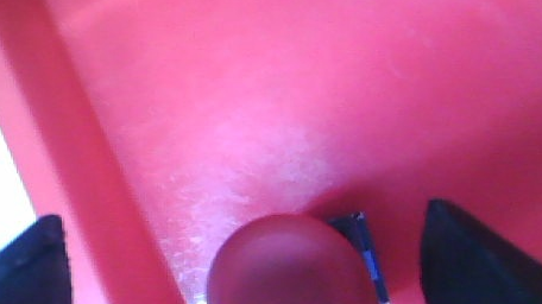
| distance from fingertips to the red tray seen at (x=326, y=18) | 118 millimetres |
